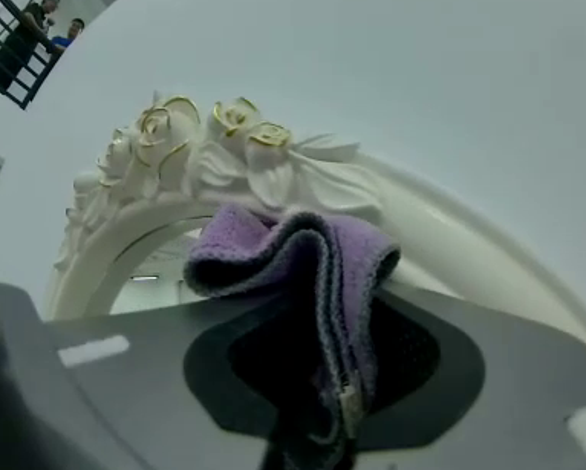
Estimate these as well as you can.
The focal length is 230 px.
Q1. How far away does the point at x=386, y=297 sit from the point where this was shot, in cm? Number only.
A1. 8.5

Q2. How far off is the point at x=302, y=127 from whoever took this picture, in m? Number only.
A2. 0.112

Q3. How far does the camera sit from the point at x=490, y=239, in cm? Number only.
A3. 7.8

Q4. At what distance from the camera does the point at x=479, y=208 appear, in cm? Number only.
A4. 8.4

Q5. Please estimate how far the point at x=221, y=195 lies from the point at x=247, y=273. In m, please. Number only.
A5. 0.056

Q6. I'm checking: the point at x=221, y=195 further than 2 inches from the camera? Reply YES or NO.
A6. YES

